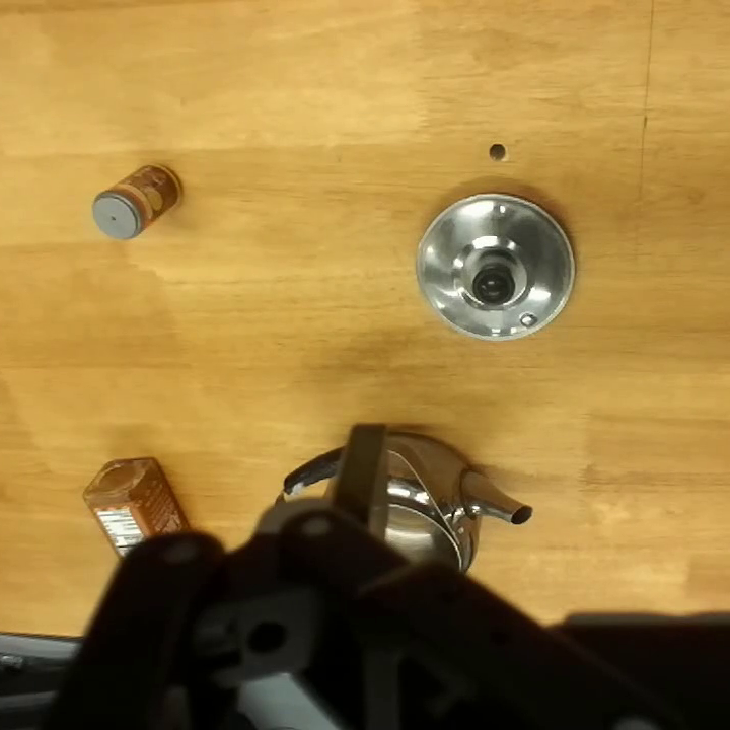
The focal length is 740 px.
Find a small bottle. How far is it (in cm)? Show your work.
Pixel: (143, 196)
Opposite edges: (123, 180), (151, 223)
Apparent size = sqrt((151 - 123)**2 + (223 - 180)**2) = 51 px
Actual size ~ 2.8 cm
Distance = focal length * actual size / apparent size = 740 * 2.8 / 51 = 40.6 cm
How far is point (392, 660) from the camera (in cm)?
9.2
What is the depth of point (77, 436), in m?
0.57
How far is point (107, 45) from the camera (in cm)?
41.5
